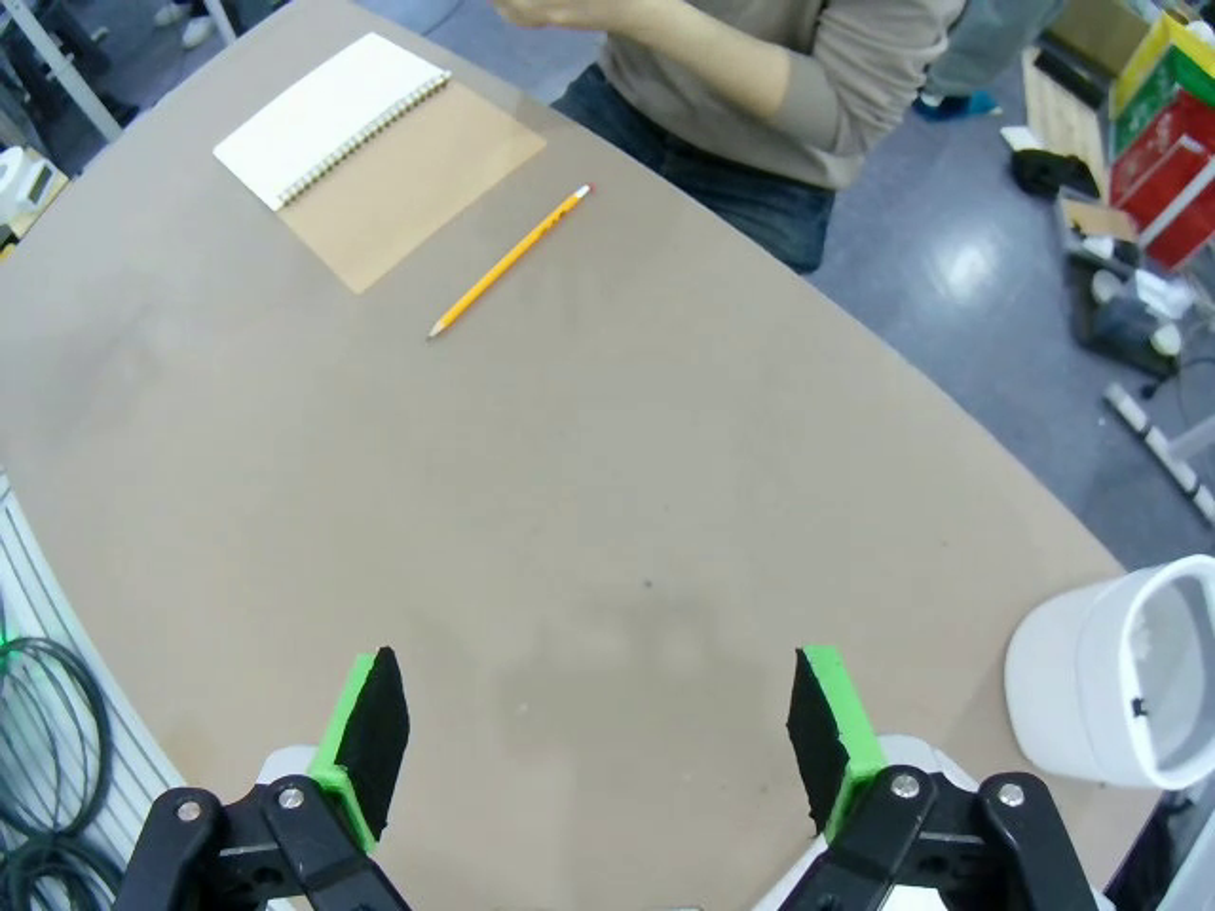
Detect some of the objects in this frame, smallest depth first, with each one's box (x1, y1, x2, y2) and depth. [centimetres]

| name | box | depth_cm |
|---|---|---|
| white cylindrical container | [1004, 554, 1215, 790] | 29.5 |
| spiral notebook | [215, 32, 545, 292] | 55.0 |
| cardboard box | [1059, 194, 1139, 243] | 146.6 |

